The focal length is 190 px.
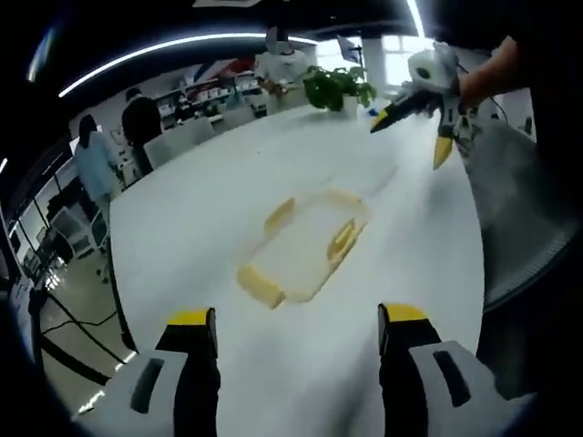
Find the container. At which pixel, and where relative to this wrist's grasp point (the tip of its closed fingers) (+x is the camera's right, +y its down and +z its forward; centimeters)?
(306,246), offset (1.5, -1.4, 12.6)

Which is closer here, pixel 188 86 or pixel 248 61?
pixel 188 86

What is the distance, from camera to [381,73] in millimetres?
3478

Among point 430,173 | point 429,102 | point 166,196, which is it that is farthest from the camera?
point 166,196

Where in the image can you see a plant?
[339, 86]

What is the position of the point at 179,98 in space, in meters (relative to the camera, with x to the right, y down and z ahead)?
(-2.873, -2.923, 3.404)

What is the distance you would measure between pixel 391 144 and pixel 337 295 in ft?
1.634

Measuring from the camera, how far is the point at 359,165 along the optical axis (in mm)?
412

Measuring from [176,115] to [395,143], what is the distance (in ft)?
14.594

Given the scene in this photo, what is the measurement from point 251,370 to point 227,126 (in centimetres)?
275.5

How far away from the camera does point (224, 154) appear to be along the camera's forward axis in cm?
65.1

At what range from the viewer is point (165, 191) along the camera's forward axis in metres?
0.497

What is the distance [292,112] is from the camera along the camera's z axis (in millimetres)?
1234

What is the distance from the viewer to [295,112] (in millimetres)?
1218

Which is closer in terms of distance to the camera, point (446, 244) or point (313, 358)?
point (313, 358)

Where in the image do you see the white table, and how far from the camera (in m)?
(199, 218), 0.340 m

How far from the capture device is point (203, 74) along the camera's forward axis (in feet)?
11.654

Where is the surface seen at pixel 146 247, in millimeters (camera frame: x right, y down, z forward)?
(-303, 59, 297)

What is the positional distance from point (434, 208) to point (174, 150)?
1.131 m

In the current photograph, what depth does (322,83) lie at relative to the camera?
742 mm
